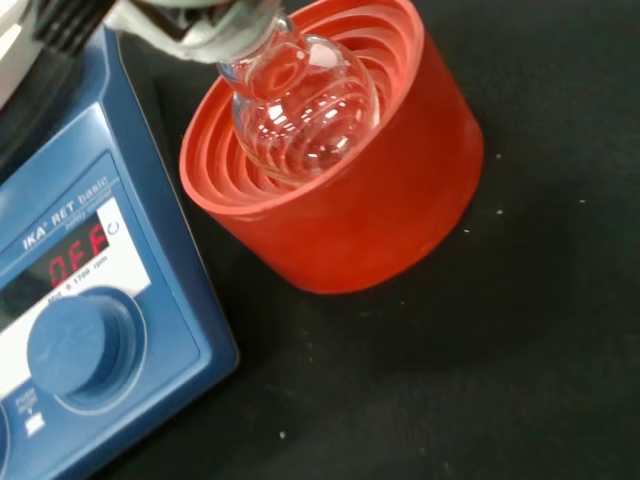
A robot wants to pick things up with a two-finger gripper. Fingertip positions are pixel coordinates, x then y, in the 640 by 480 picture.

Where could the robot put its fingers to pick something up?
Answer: [[65, 432], [111, 263]]

